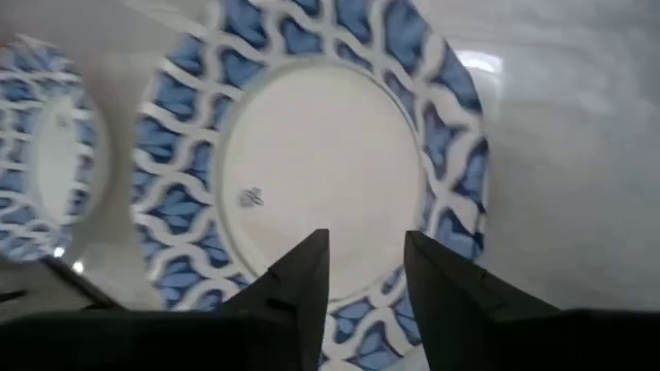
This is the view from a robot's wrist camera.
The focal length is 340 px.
1. How far is the surface at (552,194) from the surface at (472,327)?
about 5.3 inches
2. I want to know how far the surface at (552,194) is from the camera.
about 6.5 inches
3. Work out how far the surface at (169,17) is from the camera's viewpoint.
about 10.7 inches
4. Does the surface at (67,159) or the surface at (608,108) sit farther from the camera?
the surface at (67,159)
5. Of the surface at (624,29) and the surface at (472,327), is the latter farther from the camera? Yes or no?
no
6. Guess how far the surface at (558,90) is from the lens.
about 6.4 inches
7. How far would I have to move to get from the surface at (624,29) to the surface at (67,159) in a straight line?
about 17.3 inches
